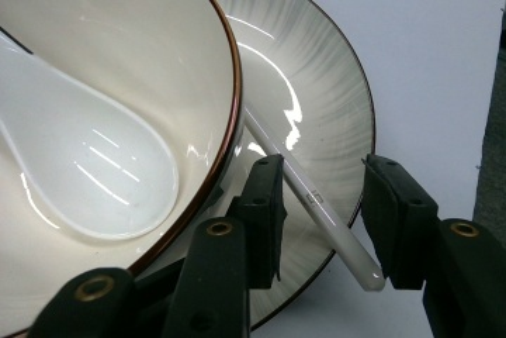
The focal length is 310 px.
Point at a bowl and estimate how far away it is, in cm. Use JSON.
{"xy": [139, 42], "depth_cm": 11.4}
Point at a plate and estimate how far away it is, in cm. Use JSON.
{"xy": [331, 106], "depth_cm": 14.2}
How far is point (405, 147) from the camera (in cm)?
16.0
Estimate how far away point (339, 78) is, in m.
0.140
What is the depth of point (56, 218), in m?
0.104
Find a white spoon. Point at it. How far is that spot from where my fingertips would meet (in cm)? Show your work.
Where the fingertips would meet: at (321, 186), depth ≈ 11.2 cm
White spoon: at (92, 175), depth ≈ 10.4 cm
Forward = object depth - fingertip depth = 10.4 - 11.2 = -0.8 cm
Right of the fingertips ≈ -7.9 cm
Down from the fingertips ≈ -0.4 cm
Distance = √(forward² + right² + down²) = √((-0.8)² + (-7.9)² + (-0.4)²) = 8.0 cm
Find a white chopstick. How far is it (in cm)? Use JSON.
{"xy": [309, 196], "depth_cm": 9.7}
